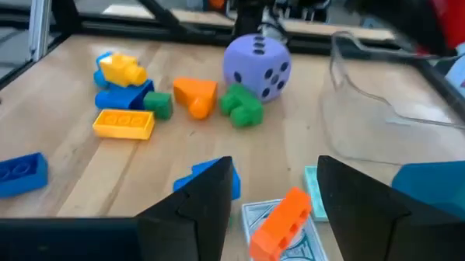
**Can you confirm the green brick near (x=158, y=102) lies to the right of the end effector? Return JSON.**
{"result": false}

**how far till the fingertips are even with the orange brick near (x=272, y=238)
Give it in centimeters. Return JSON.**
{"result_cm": 5.4}

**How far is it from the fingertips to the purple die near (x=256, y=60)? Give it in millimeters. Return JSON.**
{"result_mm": 259}

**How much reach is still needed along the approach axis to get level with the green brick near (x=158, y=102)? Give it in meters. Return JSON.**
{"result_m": 0.223}

